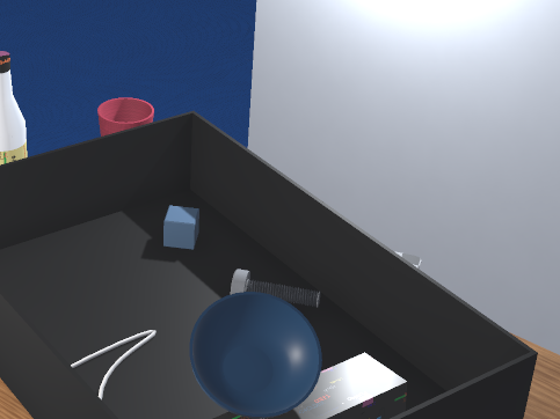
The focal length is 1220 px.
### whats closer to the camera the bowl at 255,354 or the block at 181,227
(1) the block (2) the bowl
(2)

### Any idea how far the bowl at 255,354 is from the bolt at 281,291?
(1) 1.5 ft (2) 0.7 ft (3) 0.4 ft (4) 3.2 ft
(2)

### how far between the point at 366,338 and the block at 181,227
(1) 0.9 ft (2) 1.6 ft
(1)

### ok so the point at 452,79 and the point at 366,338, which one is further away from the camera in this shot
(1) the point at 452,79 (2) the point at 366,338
(1)

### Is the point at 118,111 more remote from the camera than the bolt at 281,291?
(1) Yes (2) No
(1)

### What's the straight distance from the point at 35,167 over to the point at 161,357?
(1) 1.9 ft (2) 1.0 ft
(2)

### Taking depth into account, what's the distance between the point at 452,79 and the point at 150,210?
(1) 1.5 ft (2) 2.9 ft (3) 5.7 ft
(1)

